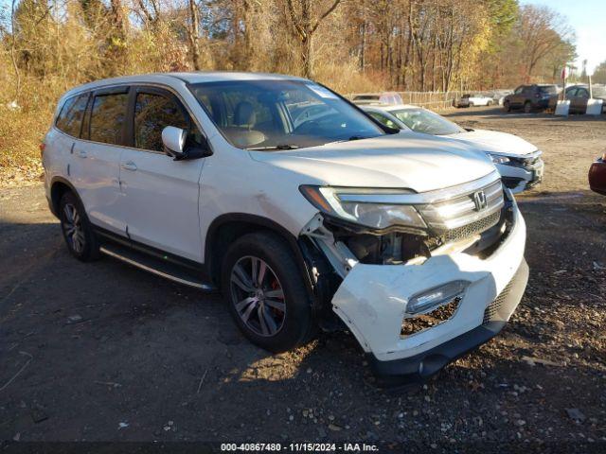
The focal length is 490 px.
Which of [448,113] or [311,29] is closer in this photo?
[311,29]

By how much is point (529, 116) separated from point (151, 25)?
68.5ft

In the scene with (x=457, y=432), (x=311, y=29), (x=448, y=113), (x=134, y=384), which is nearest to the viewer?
(x=457, y=432)

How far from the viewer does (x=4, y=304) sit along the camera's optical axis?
4.35 metres

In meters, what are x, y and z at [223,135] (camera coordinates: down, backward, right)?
(-0.63, -3.38, -0.54)

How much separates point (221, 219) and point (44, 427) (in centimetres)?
154

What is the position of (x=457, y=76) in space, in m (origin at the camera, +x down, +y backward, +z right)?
(-15.86, -51.59, 16.26)

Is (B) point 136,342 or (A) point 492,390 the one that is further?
(B) point 136,342

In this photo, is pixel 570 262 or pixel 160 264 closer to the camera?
pixel 160 264

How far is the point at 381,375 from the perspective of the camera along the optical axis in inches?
100

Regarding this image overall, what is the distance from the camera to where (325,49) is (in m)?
24.7

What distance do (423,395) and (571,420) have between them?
0.75m

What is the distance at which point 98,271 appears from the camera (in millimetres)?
5066

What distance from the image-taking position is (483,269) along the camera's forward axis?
2766mm

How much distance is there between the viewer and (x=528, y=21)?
7031 cm

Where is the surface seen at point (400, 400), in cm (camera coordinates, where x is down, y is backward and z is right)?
(99, -279, 55)

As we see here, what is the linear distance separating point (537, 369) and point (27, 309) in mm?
3981

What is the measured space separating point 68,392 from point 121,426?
1.84 feet

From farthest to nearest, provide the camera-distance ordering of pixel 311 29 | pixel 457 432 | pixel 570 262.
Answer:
1. pixel 311 29
2. pixel 570 262
3. pixel 457 432

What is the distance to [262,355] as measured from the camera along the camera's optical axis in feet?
10.8

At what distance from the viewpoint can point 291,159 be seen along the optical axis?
9.98 feet

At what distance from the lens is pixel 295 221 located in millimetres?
2746

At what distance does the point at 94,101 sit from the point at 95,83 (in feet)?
0.90
